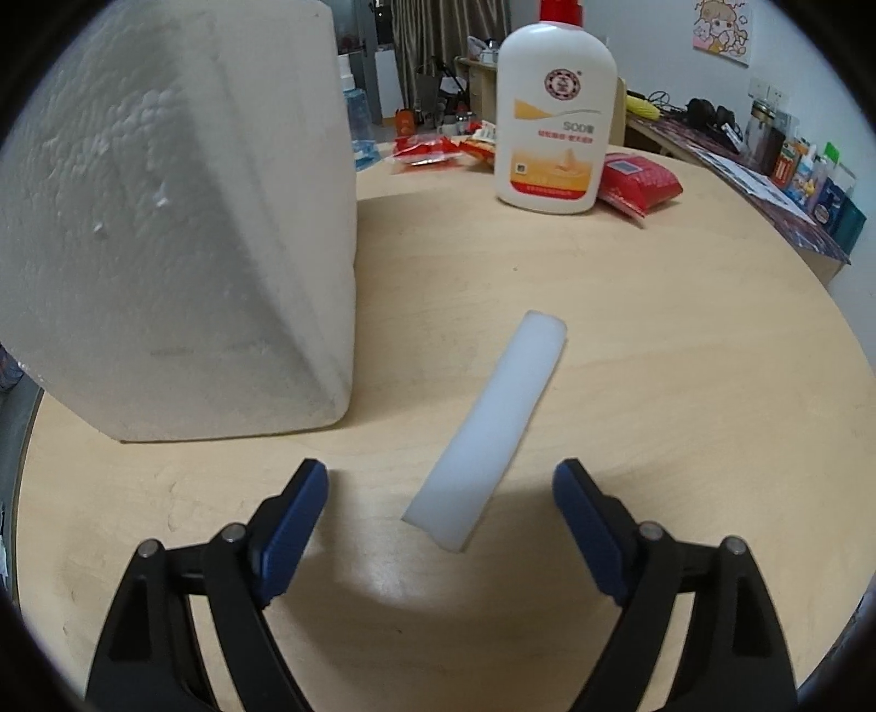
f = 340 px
How wide does the white foam strip @ x=486, y=433 measure?
Options: 0.048 m | 0.098 m | 0.023 m
Answer:
0.023 m
So how far is the tabletop @ x=658, y=383 from the white foam strip @ x=486, y=433?
Options: 0.043 m | 0.020 m | 0.091 m | 0.195 m
Answer:
0.091 m
Estimate the camera's range to the white foam strip @ x=486, y=433.
Options: 0.296 m | 0.123 m | 0.079 m | 0.191 m
Answer:
0.123 m
